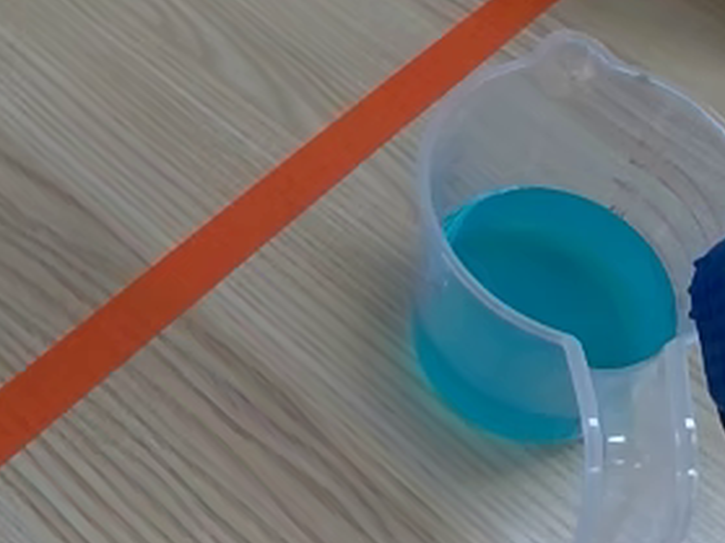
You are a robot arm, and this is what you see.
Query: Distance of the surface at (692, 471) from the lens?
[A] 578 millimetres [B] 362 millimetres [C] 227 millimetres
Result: [C]
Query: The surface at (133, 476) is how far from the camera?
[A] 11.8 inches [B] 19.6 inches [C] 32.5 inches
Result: [A]
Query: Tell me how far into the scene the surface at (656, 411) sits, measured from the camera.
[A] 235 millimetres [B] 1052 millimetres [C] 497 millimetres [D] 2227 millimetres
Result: [A]
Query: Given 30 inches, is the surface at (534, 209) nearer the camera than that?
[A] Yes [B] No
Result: [A]
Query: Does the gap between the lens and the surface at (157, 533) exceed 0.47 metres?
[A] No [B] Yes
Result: [A]
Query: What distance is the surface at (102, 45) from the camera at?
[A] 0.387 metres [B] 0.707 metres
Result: [A]
